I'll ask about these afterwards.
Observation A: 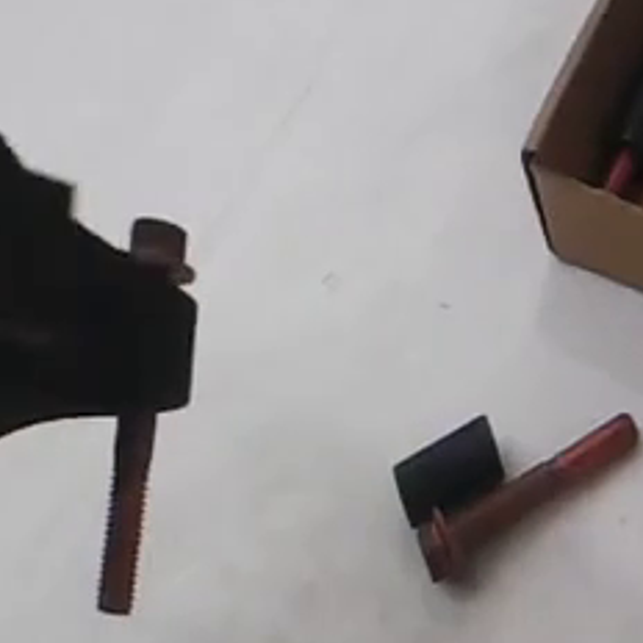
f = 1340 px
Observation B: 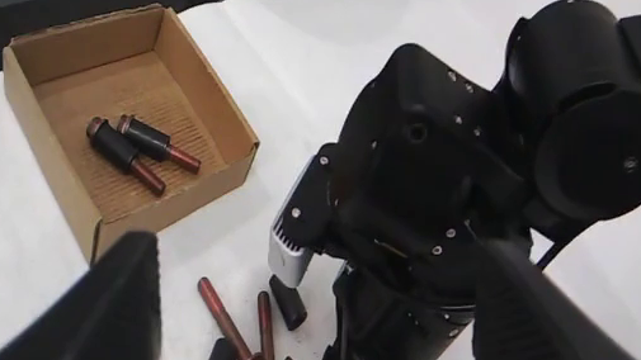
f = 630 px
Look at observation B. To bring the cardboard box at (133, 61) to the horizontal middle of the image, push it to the right.
